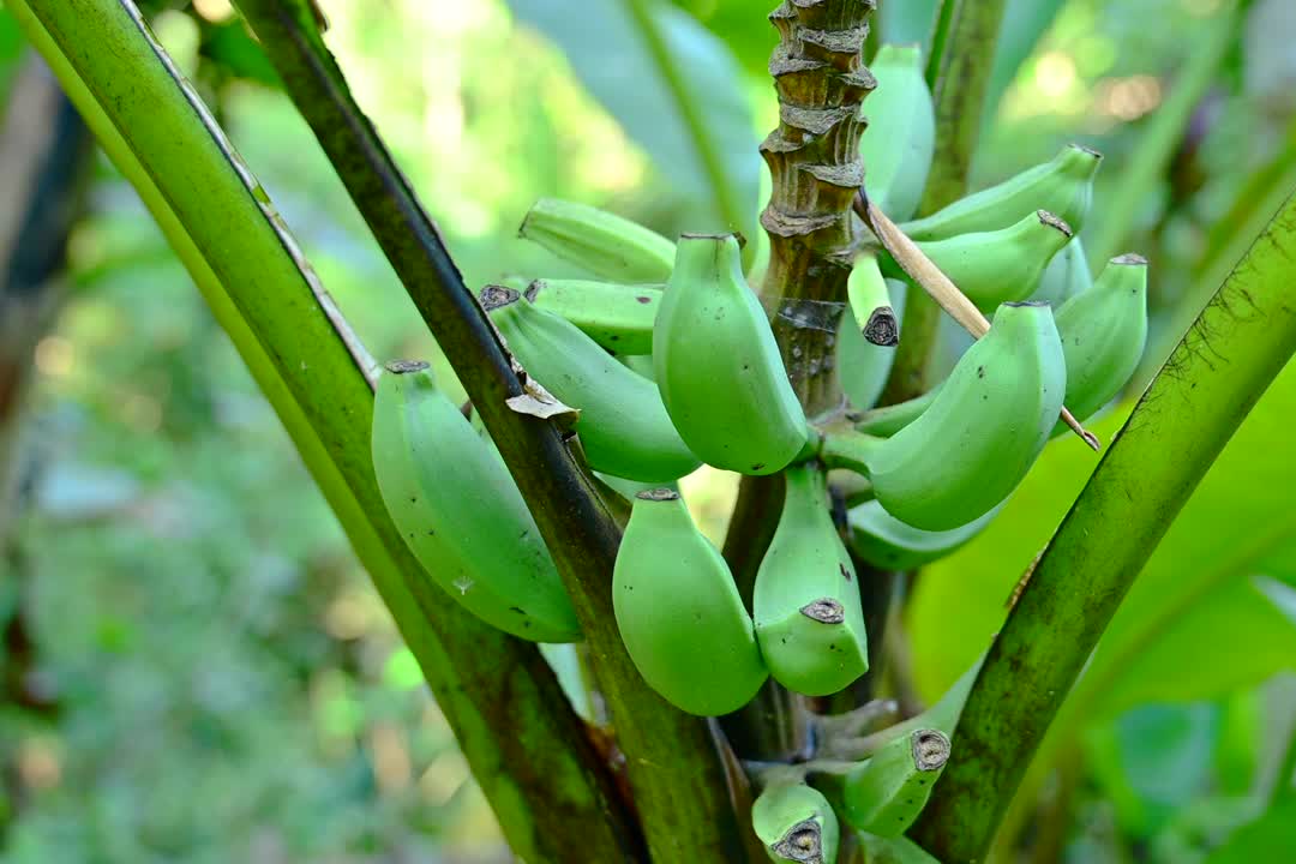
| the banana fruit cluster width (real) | 8.7 inches |
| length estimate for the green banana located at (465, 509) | 3.5 inches |
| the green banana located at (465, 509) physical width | 1.4 inches |
